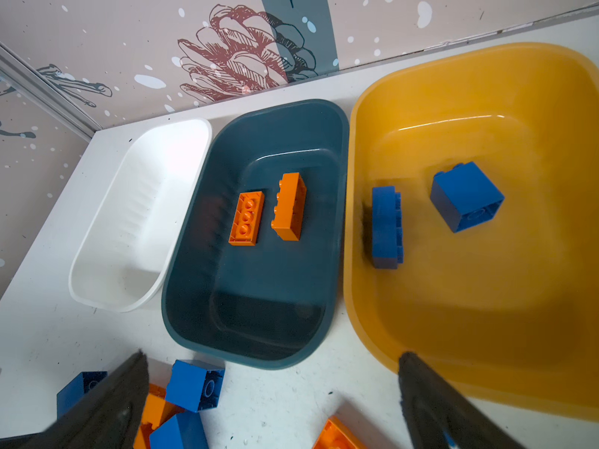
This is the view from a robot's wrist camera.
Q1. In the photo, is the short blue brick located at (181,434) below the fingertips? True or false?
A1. True.

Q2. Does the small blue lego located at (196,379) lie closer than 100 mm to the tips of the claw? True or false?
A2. False.

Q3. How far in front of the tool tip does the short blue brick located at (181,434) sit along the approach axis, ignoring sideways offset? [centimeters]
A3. 5.3 cm.

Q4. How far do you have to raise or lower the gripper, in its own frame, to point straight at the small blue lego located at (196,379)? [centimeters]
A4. 13.5 cm down.

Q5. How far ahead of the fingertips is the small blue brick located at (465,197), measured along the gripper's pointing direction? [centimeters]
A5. 12.1 cm.

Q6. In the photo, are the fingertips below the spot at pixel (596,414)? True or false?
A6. False.

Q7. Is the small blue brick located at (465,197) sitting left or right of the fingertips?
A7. Right.

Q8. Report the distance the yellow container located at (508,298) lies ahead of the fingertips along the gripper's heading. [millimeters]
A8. 80 mm.

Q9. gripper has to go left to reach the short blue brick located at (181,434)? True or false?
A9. True.

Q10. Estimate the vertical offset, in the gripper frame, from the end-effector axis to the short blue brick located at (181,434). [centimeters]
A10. 16.1 cm down.

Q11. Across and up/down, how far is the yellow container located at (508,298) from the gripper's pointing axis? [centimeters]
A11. 17.7 cm right / 4.6 cm down.

